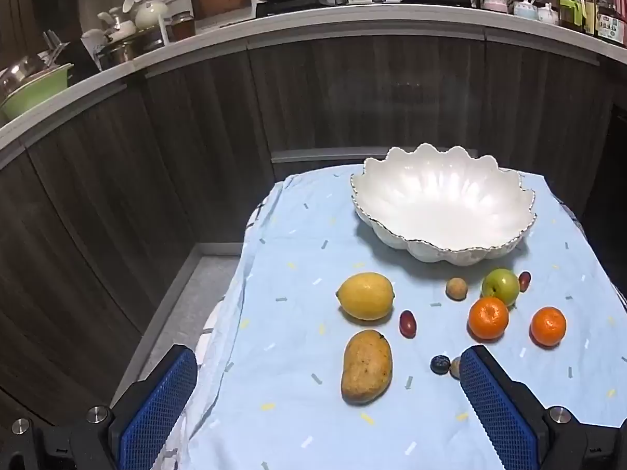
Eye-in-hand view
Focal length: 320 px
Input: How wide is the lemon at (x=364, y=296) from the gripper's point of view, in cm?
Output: I'd say 6cm.
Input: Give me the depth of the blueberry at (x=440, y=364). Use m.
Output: The camera is 0.30m from the blueberry at (x=440, y=364).
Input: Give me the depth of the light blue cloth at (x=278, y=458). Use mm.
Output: Around 251mm.
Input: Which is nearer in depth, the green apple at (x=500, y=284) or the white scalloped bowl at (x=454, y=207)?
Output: Pretty sure it's the green apple.
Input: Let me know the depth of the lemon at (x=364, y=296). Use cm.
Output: Maybe 34cm.
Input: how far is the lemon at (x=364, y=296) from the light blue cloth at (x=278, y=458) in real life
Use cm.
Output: roughly 19cm
